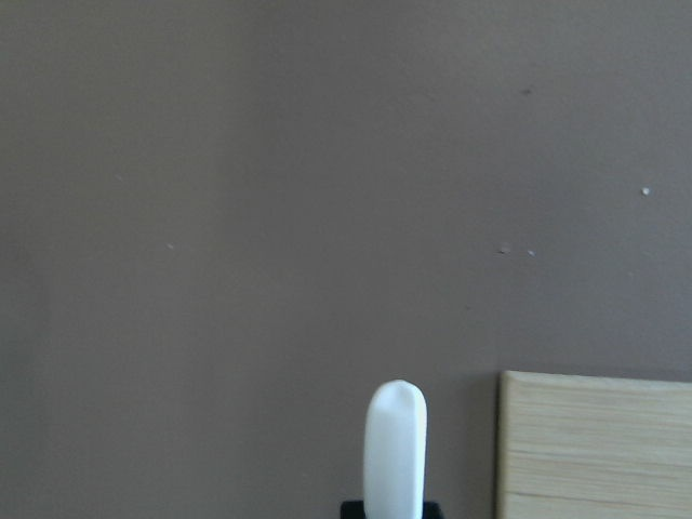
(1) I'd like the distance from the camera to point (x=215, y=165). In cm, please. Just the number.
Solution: 31.6
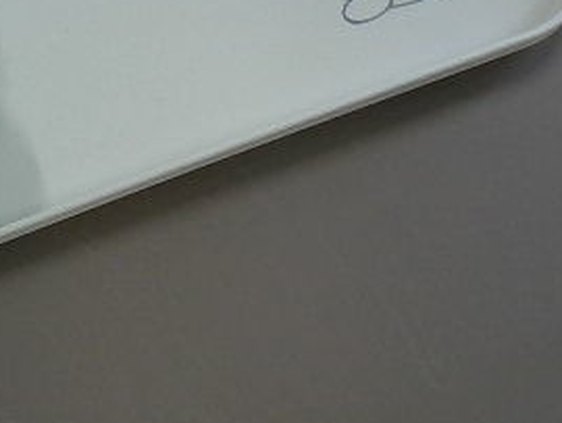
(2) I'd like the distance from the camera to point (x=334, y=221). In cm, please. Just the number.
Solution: 34.1
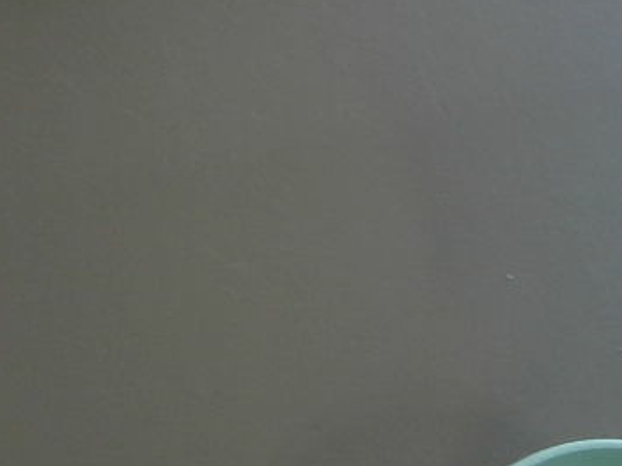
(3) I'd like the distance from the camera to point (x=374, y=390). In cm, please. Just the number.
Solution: 30.3
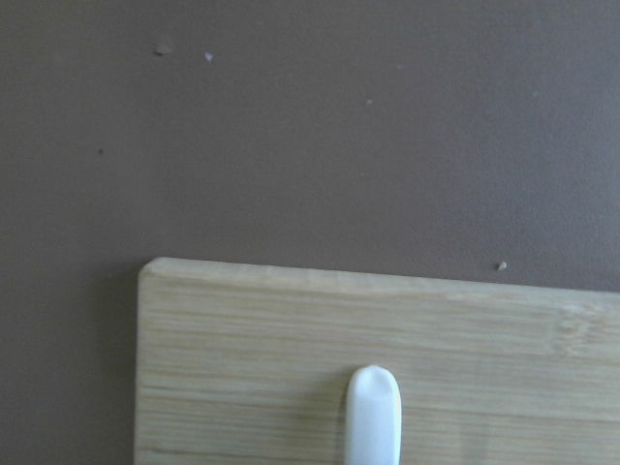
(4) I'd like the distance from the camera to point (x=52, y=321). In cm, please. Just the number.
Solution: 16.2
